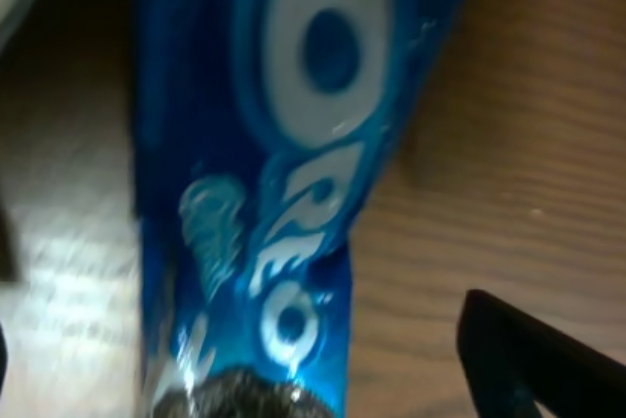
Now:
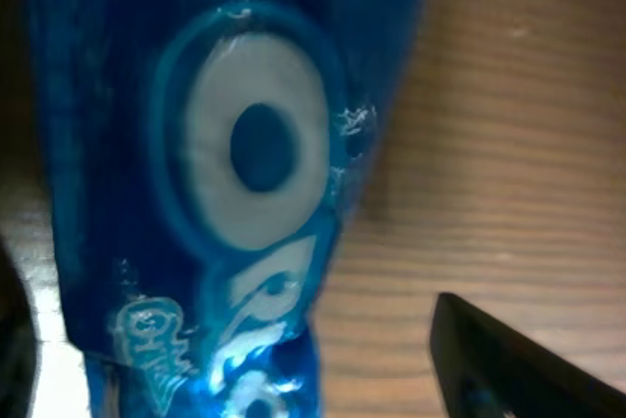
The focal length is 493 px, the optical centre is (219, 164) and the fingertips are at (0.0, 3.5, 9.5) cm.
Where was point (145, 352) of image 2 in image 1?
[202, 232]
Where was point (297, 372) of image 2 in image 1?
[330, 287]
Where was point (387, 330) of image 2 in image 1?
[415, 271]
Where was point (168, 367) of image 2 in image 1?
[220, 250]
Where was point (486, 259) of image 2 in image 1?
[518, 213]
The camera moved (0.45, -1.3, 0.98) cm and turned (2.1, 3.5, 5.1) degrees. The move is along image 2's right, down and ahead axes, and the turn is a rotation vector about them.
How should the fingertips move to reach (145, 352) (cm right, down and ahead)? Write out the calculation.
Match in image 1: (202, 232)
Lens distortion: small
With the camera's turn undone = (202, 232) rotated by (-2.1, -3.5, -5.1) degrees = (179, 253)
Parallax in y = 253 - 352 = -99 px
Pixels from centre = 253 - 164 = 89 px
Depth = (focal length * move down - pixels from centre * move ahead) / parallax = (493 * (-1.3) - 89 * 0.98) / (-99) = (-640.9 - 87.22) / (-99) = -728.12 / (-99) = 7.4 cm
Right of the camera = (x - centre x) * depth / focal length = (145 - 219) * 7.4 / 493 = -1.1 cm
Down from the camera = (y - centre y) * depth / focal length = (352 - 164) * 7.4 / 493 = 2.8 cm
Offset = (right, down, depth) - fingertips = (-1.1, 2.8, 7.4) - (0.0, 3.5, 9.5) = (-1.1, -0.7, -2.1) cm
Between the fingers? maybe
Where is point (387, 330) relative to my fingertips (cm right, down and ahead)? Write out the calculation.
Match in image 1: (415, 271)
Lens distortion: small
With the camera's turn undone = (415, 271) rotated by (-2.1, -3.5, -5.1) degrees = (392, 271)
Parallax in y = 271 - 330 = -59 px
Pixels from centre = 271 - 164 = 107 px
Depth = (focal length * move down - pixels from centre * move ahead) / parallax = (493 * (-1.3) - 107 * 0.98) / (-59) = (-640.9 - 104.86) / (-59) = -745.76 / (-59) = 12.6 cm
Right of the camera = (x - centre x) * depth / focal length = (387 - 219) * 12.6 / 493 = 4.3 cm
Down from the camera = (y - centre y) * depth / focal length = (330 - 164) * 12.6 / 493 = 4.2 cm
Offset = (right, down, depth) - fingertips = (4.3, 4.2, 12.6) - (0.0, 3.5, 9.5) = (4.3, 0.7, 3.1) cm
Between the fingers? no
